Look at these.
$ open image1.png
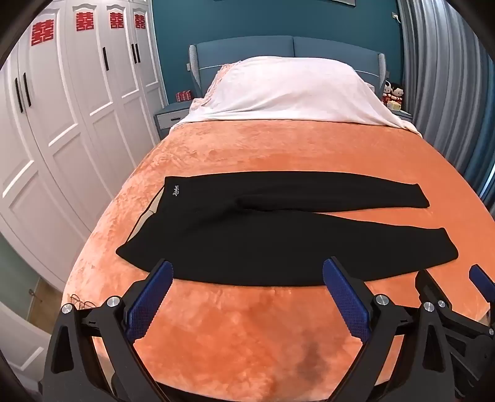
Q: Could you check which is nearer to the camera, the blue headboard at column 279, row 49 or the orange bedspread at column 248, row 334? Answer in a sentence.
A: It looks like the orange bedspread is nearer.
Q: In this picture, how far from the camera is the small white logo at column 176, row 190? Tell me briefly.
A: Around 594 millimeters.
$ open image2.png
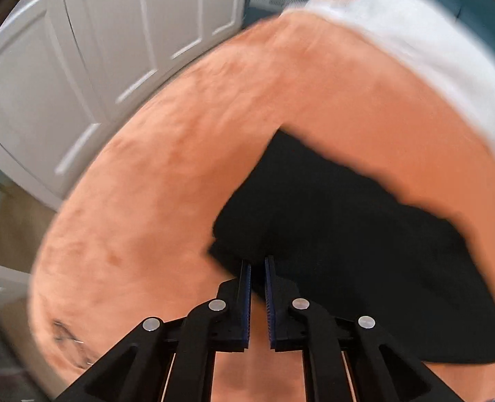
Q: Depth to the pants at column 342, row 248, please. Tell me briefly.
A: About 180 millimeters from the camera.
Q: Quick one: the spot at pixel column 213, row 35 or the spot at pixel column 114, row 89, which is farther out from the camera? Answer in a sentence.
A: The spot at pixel column 213, row 35 is deeper.
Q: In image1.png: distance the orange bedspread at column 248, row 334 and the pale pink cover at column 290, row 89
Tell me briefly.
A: Approximately 1197 millimeters.
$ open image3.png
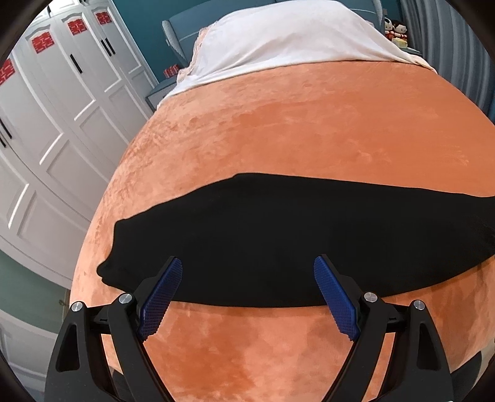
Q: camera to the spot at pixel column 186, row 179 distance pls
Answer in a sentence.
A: I'd estimate 440 millimeters.
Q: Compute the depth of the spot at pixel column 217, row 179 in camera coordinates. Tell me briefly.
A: Roughly 406 millimeters from the viewpoint.
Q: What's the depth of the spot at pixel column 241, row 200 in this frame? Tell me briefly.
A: 342 millimeters from the camera.
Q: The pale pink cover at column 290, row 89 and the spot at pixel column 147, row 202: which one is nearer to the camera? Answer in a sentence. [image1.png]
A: It looks like the spot at pixel column 147, row 202 is nearer.
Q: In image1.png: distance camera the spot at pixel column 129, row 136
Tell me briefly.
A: Depth: 1377 millimeters.
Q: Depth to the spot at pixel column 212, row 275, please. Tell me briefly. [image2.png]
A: Looks like 184 millimeters.
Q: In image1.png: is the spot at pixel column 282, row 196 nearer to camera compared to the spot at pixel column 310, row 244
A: No
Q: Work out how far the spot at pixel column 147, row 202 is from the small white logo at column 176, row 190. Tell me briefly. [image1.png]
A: Straight line: 107 millimeters.
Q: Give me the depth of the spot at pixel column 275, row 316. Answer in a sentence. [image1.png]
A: That's 306 millimeters.
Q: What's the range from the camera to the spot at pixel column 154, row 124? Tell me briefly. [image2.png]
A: Roughly 247 millimeters.
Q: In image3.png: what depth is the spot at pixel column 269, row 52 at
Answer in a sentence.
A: It's 749 millimeters away.
